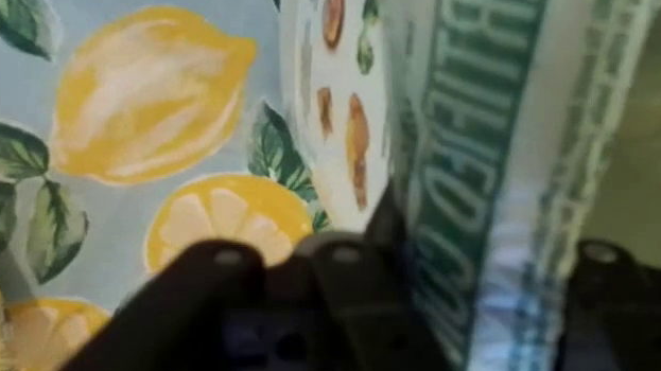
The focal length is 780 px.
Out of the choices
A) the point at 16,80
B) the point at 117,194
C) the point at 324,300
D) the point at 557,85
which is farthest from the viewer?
the point at 117,194

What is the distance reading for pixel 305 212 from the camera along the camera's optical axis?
349 millimetres

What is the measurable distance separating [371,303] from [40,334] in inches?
10.04

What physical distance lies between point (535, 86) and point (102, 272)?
265 mm

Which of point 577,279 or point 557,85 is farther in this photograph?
point 577,279

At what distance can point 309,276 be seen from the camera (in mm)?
121

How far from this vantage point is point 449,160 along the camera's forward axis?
10.7cm

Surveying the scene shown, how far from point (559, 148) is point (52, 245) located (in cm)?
25.9

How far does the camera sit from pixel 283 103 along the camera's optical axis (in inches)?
12.70

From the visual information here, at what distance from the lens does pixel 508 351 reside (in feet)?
0.379

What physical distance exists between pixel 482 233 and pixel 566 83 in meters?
0.025

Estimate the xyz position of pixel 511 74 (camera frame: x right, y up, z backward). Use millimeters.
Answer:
(22, 14, -97)

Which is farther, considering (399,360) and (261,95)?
(261,95)

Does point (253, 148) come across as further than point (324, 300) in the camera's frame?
Yes

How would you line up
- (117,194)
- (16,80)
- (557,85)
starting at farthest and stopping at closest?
(117,194)
(16,80)
(557,85)

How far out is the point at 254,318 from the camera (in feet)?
0.363

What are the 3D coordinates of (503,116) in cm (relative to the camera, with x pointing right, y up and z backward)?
(2.2, 0.9, -10.0)

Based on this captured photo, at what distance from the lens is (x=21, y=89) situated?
28.4cm

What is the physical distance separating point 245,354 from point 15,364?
0.253 meters

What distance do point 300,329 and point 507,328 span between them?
0.030 metres

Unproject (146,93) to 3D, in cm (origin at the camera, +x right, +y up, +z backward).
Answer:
(-7.2, 3.6, -30.2)

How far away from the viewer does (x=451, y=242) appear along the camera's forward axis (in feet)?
0.370

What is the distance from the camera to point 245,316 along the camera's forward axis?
0.111 metres
